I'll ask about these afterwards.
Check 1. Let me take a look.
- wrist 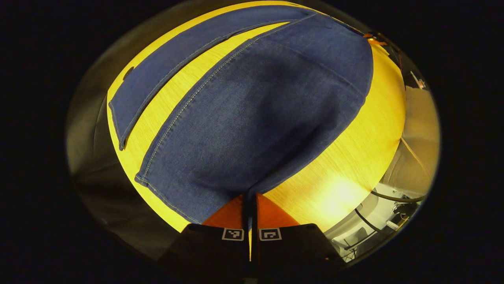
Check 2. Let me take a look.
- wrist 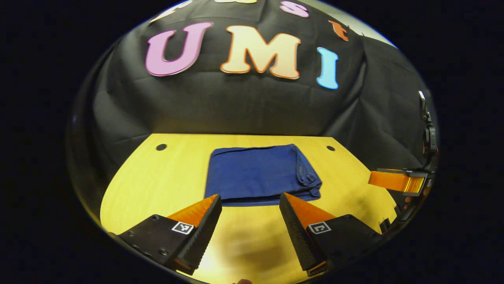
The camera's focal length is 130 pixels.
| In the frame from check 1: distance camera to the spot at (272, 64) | 5.3 in |
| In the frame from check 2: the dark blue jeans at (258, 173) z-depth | 13.7 in |
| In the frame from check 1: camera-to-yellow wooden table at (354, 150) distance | 5.2 in |
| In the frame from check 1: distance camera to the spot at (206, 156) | 5.6 in |
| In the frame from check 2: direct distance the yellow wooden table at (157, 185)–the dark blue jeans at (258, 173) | 11.7 in |
